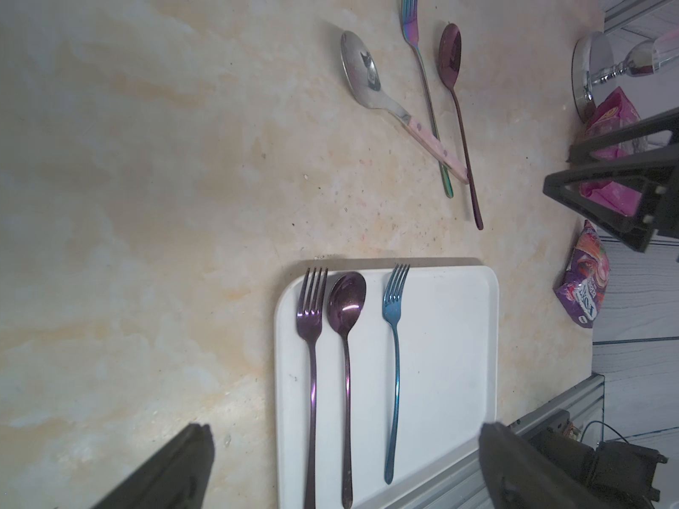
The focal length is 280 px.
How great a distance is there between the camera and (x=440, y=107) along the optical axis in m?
0.335

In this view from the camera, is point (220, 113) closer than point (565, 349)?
Yes

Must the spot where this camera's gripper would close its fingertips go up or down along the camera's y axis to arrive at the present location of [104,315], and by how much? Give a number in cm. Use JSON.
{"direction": "up", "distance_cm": 1.9}

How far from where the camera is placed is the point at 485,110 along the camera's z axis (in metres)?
0.388

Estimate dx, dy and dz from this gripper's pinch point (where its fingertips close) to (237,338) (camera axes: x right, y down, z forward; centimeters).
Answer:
(-7.2, 0.6, 11.3)

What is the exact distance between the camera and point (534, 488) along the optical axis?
0.061 meters

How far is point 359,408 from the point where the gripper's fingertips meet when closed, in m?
0.189

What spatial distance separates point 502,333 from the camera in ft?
1.345

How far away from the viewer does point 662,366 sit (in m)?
0.565

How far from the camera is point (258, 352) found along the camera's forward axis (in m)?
0.215

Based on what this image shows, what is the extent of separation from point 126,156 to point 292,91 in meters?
0.128

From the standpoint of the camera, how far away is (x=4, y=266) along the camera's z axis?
0.141 m

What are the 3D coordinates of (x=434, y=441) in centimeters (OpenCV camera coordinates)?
(10.7, 20.0, 32.4)

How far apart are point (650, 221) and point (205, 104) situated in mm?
302

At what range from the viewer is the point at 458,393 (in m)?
0.347

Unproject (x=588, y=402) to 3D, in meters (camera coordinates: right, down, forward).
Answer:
(0.480, 0.269, 0.558)

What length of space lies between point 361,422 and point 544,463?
0.737 ft

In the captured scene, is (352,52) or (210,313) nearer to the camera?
(210,313)

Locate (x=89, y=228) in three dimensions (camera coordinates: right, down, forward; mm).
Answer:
(-145, -14, 160)

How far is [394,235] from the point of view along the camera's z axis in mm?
294

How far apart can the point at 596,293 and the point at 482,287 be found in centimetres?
30.9

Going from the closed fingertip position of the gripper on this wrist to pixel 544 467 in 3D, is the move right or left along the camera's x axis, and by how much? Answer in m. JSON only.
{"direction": "right", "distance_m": 0.050}

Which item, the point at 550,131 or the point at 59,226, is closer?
the point at 59,226

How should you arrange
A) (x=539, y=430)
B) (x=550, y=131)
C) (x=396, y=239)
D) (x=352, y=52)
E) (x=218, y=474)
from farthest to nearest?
1. (x=550, y=131)
2. (x=539, y=430)
3. (x=396, y=239)
4. (x=352, y=52)
5. (x=218, y=474)

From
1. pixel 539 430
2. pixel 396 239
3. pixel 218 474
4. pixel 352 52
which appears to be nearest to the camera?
pixel 218 474

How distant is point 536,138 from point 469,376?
369 millimetres

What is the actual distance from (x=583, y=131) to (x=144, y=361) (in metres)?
0.775
